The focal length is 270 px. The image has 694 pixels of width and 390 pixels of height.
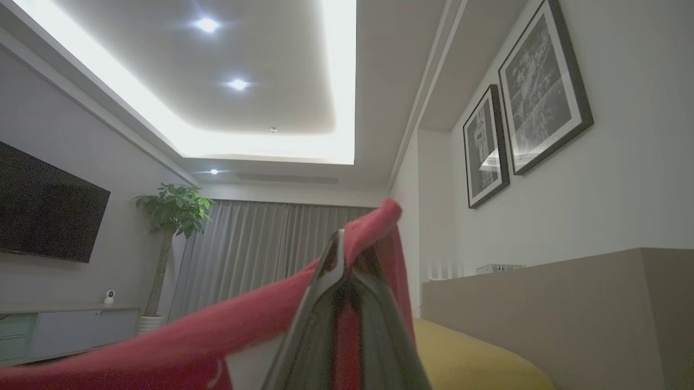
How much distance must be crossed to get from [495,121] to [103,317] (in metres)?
3.460

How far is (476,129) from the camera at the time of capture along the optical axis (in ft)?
5.568

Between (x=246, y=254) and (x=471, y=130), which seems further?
(x=246, y=254)

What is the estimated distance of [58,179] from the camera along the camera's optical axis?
7.051 ft

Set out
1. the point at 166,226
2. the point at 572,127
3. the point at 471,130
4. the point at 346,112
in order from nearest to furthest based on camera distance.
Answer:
the point at 572,127 → the point at 471,130 → the point at 346,112 → the point at 166,226

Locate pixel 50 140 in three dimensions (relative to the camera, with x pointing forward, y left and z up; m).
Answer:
(2.123, 2.505, 0.640)

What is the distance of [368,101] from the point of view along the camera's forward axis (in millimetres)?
2412

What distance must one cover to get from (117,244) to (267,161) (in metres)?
1.903

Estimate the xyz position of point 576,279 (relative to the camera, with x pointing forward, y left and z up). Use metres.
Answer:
(0.550, -0.484, -0.134)

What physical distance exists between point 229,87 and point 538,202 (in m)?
2.708

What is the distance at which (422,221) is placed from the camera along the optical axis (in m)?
2.060

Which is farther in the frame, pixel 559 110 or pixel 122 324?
pixel 122 324

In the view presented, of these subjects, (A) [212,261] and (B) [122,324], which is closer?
(B) [122,324]

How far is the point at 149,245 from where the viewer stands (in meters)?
3.167

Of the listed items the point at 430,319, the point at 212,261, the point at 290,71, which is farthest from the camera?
the point at 212,261

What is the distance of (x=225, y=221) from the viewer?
413.9 centimetres

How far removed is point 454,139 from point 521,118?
1.005 m

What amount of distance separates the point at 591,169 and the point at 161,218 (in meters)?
3.839

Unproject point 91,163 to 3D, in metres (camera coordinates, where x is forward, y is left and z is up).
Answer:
(2.493, 2.475, 0.508)

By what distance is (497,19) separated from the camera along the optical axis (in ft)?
4.511

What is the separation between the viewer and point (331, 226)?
4119 millimetres

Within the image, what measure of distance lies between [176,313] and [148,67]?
10.142 ft

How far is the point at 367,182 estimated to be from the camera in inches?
156.77
